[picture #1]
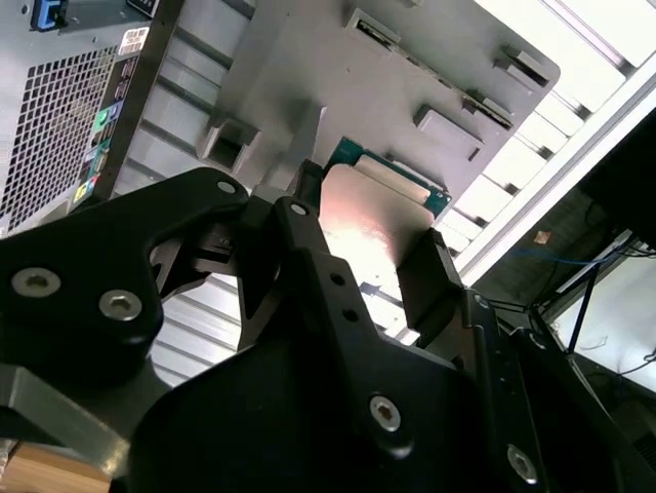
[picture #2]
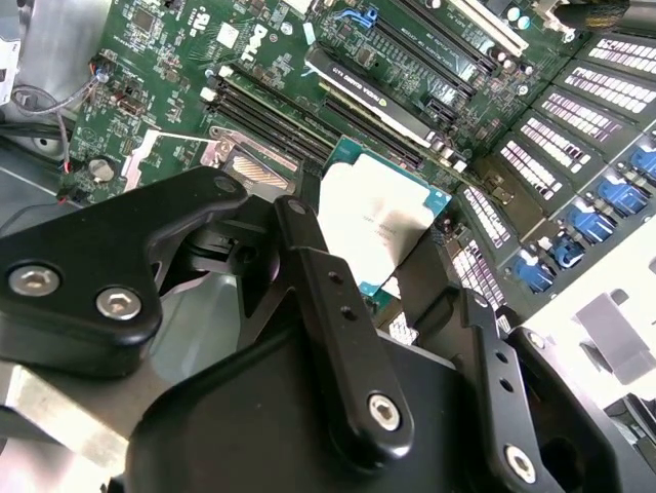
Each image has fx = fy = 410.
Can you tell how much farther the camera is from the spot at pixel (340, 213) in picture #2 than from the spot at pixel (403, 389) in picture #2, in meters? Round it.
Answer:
0.07 meters
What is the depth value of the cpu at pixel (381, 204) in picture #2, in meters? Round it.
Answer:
0.14 meters
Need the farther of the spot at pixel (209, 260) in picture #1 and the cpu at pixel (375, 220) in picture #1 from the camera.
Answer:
The cpu at pixel (375, 220) in picture #1
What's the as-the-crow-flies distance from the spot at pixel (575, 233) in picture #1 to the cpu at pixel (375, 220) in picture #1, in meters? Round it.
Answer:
1.44 meters
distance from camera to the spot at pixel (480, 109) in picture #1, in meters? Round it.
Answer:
0.29 meters
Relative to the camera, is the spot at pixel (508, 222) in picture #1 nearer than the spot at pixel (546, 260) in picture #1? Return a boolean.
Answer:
True
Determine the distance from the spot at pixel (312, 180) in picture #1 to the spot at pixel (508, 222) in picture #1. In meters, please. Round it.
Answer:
0.29 meters
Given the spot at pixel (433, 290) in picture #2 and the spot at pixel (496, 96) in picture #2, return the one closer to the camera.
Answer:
The spot at pixel (433, 290) in picture #2
